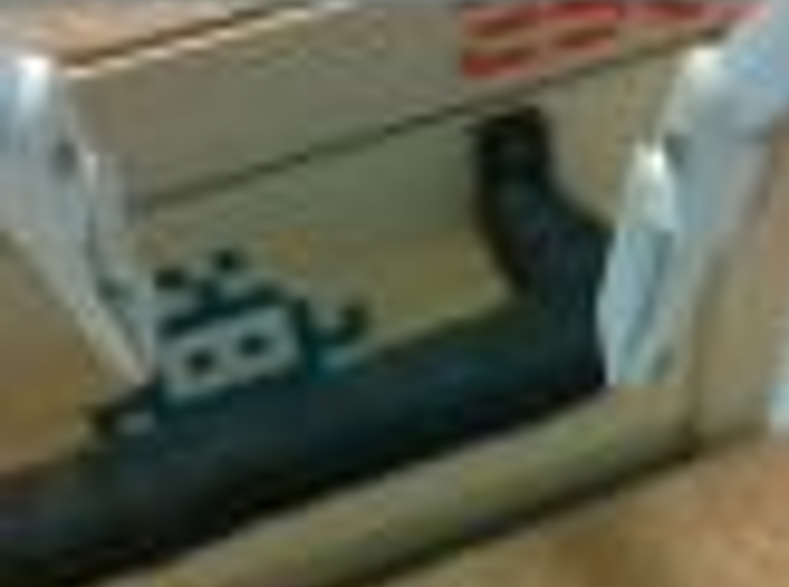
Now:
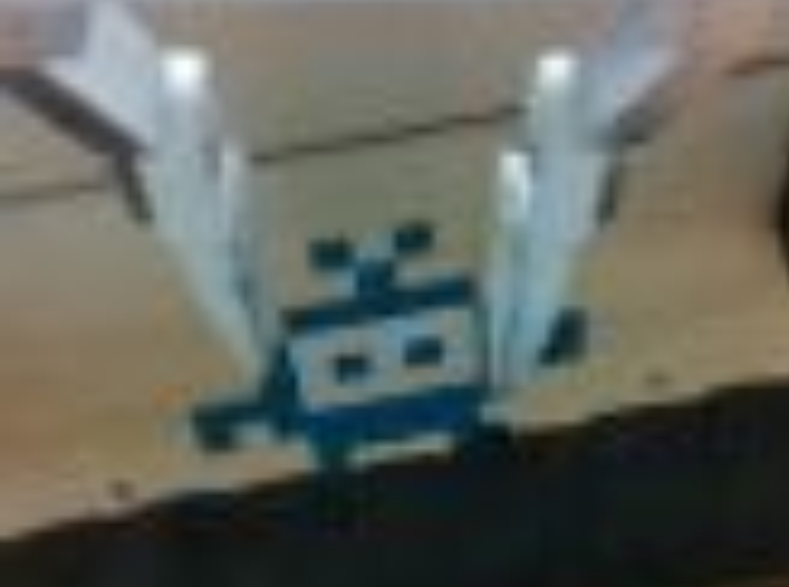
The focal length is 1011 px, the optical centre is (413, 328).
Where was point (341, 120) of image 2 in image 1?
[166, 185]
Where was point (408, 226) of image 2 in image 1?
[225, 253]
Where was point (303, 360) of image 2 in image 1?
[163, 362]
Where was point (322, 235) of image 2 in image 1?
[164, 267]
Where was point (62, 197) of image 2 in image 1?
out of view
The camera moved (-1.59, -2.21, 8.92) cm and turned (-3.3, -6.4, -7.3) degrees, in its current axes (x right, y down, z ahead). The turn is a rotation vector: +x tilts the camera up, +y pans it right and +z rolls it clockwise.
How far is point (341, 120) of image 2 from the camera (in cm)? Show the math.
Same point in image 1: (166, 185)
Lens distortion: small
Without the rotation = (166, 185) rotated by (3.3, 6.4, 7.3) degrees = (304, 106)
Parallax in x = 304 - 341 = -37 px
Pixels from centre = 304 - 413 = -109 px
Depth = (focal length × move right - pixels from centre × move ahead) / parallax = (1011 × (-1.59) - (-109) × 8.92) / (-37) = (-1607.49 - (-972.28)) / (-37) = -635.21 / (-37) = 17.2 cm
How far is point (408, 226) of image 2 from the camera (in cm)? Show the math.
Same point in image 1: (225, 253)
Lens distortion: small
Without the rotation = (225, 253) rotated by (3.3, 6.4, 7.3) degrees = (353, 180)
Parallax in x = 353 - 408 = -55 px
Pixels from centre = 353 - 413 = -60 px
Depth = (focal length × move right - pixels from centre × move ahead) / parallax = (1011 × (-1.59) - (-60) × 8.92) / (-55) = (-1607.49 - (-535.2)) / (-55) = -1072.29 / (-55) = 19.5 cm
